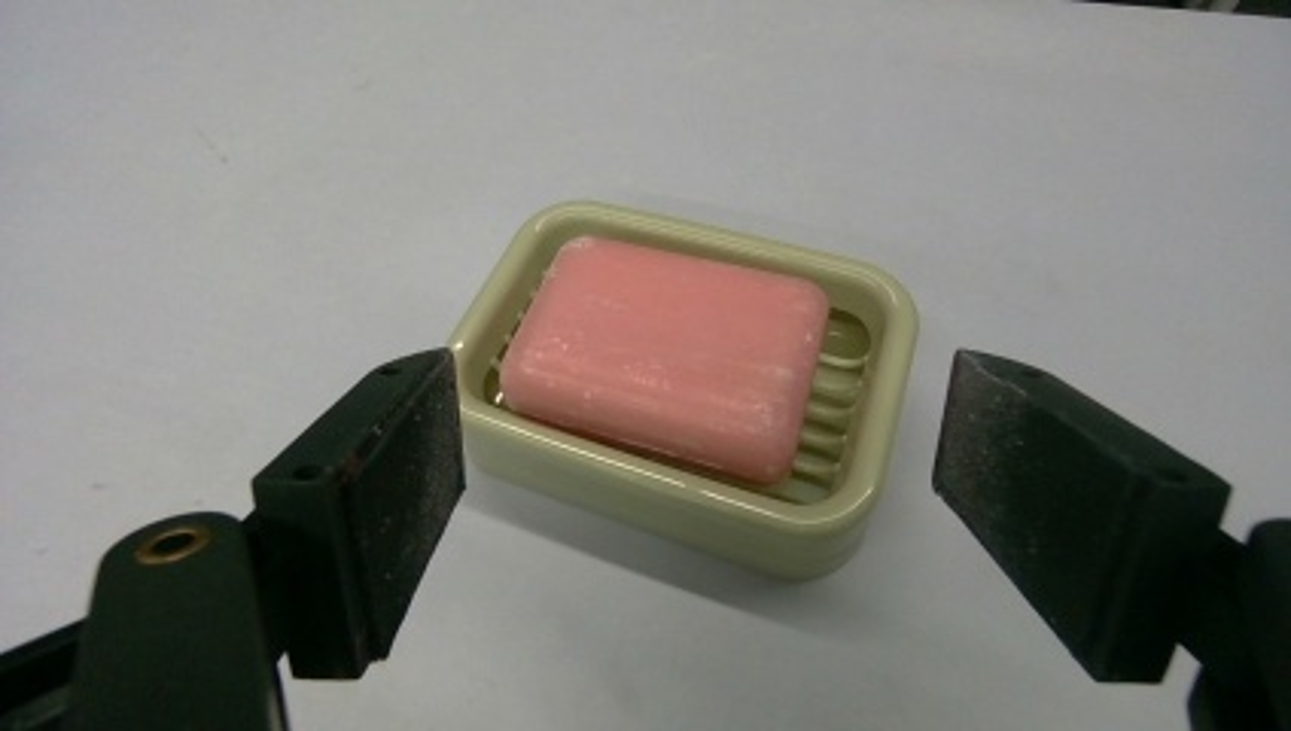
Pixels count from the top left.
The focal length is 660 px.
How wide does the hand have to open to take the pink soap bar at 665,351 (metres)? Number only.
0.074

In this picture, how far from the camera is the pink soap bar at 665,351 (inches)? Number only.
6.4

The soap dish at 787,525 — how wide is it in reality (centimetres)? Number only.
12.0

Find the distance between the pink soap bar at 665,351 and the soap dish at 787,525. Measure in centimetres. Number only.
5.0

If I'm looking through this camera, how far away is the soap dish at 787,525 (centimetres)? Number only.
15.2

